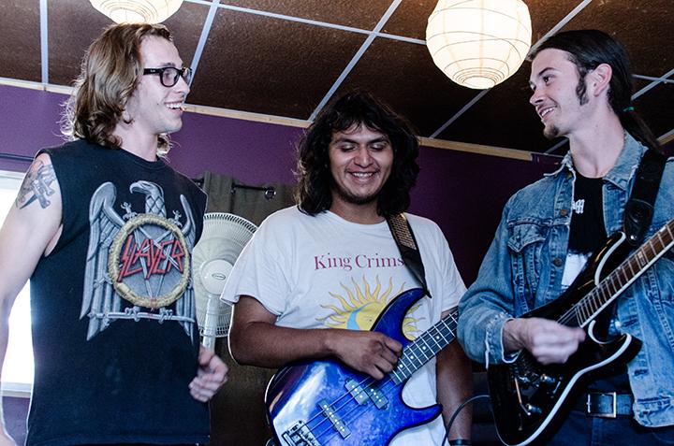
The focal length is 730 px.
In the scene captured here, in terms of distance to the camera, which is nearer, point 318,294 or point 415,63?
point 318,294

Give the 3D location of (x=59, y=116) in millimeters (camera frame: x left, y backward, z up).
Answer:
(1609, -4242, 619)

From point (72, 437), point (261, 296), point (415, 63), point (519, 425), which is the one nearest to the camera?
point (72, 437)

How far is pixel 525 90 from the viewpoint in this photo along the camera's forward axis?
13.3 ft

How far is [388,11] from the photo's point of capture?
3.30 metres

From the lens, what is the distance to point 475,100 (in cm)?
421

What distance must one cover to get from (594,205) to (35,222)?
1284 millimetres

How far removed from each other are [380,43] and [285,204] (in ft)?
3.85

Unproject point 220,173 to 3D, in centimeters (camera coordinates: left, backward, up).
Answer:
(70, -438, 30)

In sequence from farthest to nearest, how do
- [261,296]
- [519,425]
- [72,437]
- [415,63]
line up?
[415,63], [261,296], [519,425], [72,437]

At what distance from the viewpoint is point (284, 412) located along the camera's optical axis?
6.83ft

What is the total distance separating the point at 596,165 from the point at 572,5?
1647 mm

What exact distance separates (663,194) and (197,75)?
286 centimetres

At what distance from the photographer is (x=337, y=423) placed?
207cm

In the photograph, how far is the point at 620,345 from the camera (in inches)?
60.9

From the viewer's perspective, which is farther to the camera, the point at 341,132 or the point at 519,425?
the point at 341,132

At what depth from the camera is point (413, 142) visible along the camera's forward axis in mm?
2635

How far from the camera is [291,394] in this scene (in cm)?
210

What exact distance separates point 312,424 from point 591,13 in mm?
2296

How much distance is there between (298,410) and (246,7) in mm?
1976

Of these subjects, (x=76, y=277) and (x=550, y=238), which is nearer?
(x=76, y=277)

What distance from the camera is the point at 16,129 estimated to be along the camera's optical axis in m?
4.14

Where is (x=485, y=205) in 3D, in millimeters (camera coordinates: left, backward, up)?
(-991, -4887, 119)
